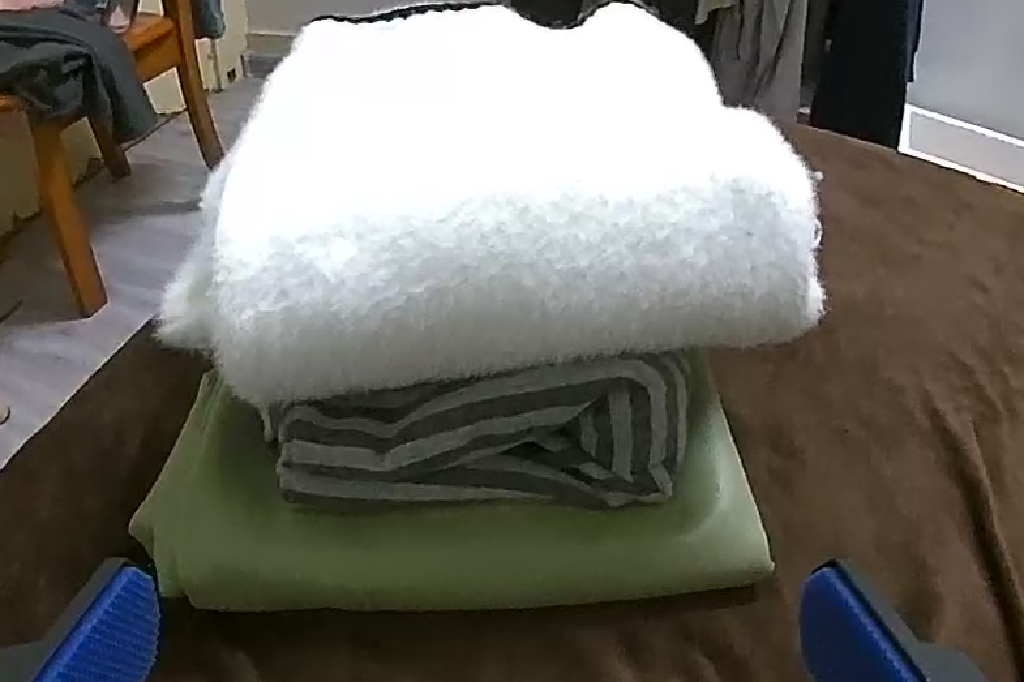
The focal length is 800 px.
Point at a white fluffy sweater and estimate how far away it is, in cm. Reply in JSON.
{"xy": [502, 197], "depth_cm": 30.7}
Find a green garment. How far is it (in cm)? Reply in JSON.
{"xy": [463, 556], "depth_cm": 34.8}
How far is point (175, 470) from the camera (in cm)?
37.0
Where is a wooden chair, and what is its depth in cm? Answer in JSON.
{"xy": [55, 209], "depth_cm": 108.6}
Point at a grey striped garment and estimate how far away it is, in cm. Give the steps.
Pixel: (476, 445)
Edge pixels: (276, 473), (692, 423)
Size in pixels = √((692 − 276)² + (473 − 423)²) = 419 px
Physical size ≈ 19.5 cm
Depth = focal length × physical size ÷ size in pixels = 800 × 19.5 ÷ 419 = 37.2 cm
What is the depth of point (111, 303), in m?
1.242
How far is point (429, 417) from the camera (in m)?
0.345
